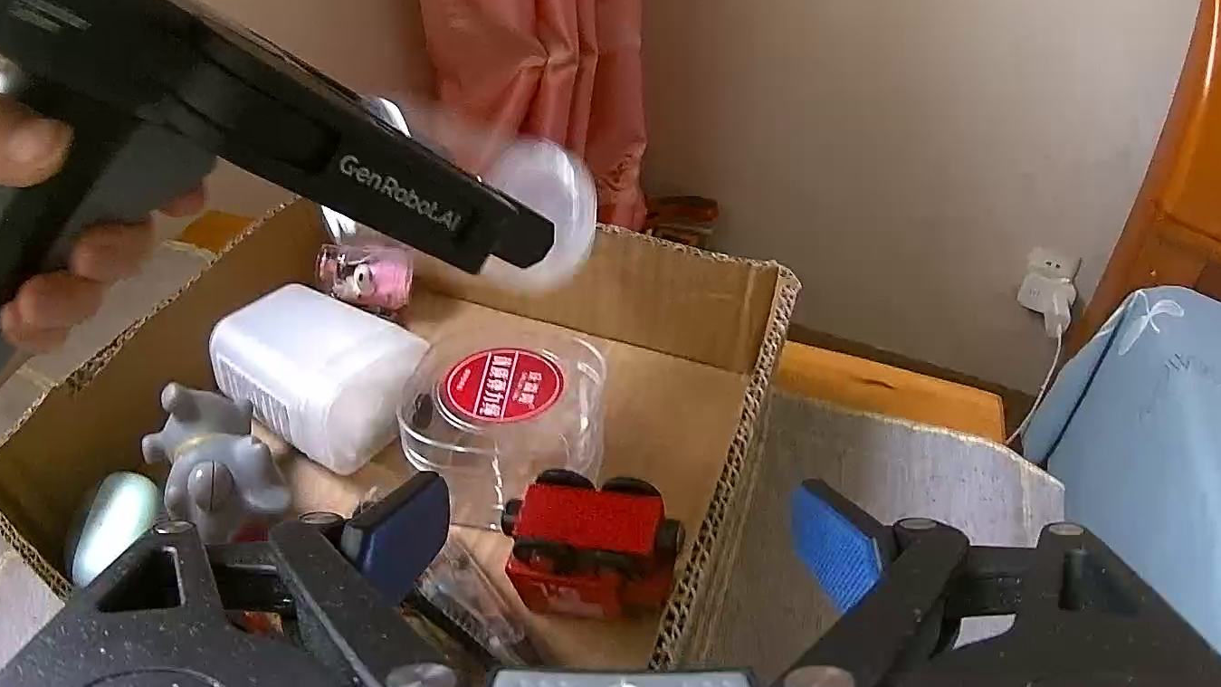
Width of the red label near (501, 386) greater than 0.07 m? No.
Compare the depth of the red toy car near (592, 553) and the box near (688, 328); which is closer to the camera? The red toy car.
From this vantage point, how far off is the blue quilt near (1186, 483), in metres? 0.437 m.
